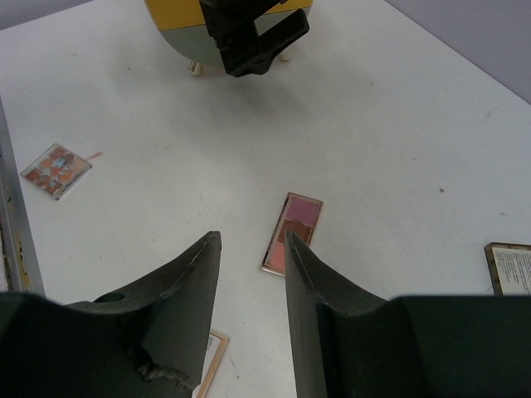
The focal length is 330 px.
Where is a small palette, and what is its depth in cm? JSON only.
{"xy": [58, 170], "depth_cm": 45.3}
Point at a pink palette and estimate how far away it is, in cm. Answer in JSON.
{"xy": [304, 209], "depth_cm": 40.4}
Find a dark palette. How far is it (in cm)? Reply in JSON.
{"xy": [514, 267], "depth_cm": 35.0}
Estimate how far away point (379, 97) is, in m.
0.497
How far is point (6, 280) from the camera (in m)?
0.378
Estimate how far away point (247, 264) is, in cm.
37.7
